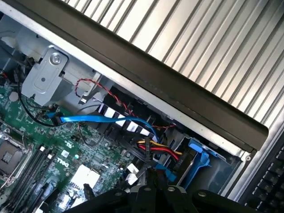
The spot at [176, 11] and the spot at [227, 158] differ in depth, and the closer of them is the spot at [227, 158].
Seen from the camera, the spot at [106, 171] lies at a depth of 35 centimeters.
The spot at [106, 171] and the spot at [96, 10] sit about 33 centimeters from each other.
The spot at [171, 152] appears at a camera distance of 19 centimeters.
